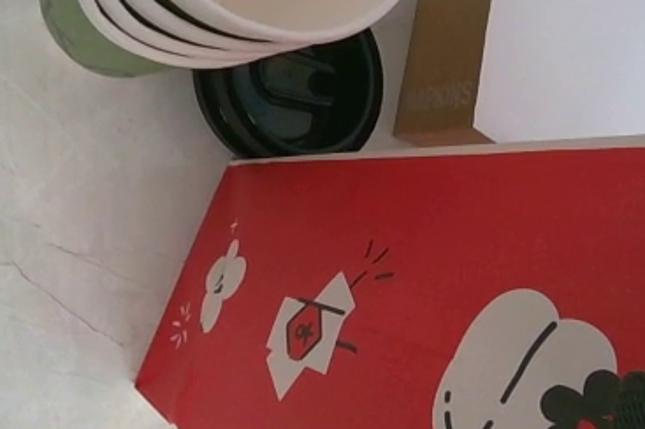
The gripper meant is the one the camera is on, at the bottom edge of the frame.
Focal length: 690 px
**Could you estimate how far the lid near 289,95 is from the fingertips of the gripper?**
231mm

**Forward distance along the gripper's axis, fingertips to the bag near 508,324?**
56mm

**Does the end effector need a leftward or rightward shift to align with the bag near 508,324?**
right

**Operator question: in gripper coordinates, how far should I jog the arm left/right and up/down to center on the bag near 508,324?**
54mm right; 33mm down

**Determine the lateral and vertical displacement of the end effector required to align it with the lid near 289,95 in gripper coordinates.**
9mm right; 45mm down

